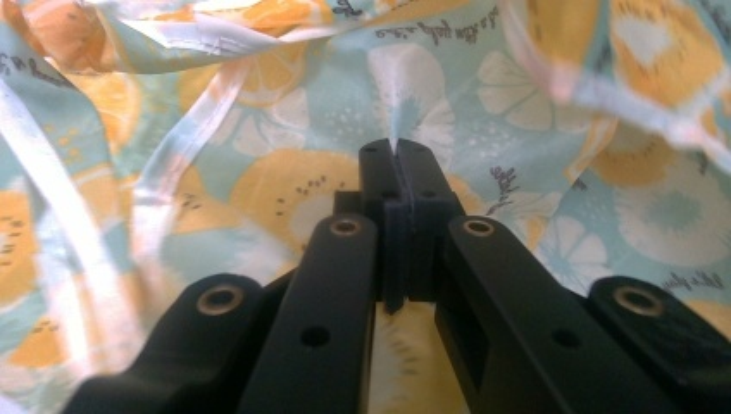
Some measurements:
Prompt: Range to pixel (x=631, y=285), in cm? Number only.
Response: 6.4

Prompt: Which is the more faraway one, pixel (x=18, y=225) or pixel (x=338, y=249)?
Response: pixel (x=18, y=225)

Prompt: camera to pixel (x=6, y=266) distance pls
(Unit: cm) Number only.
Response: 13.5

